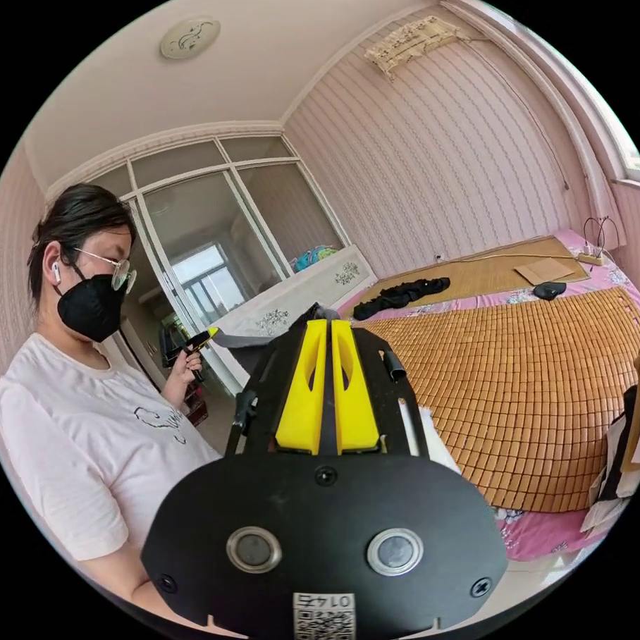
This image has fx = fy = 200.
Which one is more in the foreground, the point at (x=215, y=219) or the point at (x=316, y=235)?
The point at (x=215, y=219) is closer to the camera.
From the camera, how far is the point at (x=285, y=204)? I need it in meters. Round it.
Its depth is about 1.9 m.
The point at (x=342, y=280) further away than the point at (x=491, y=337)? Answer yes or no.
yes
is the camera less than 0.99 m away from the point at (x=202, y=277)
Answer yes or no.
no
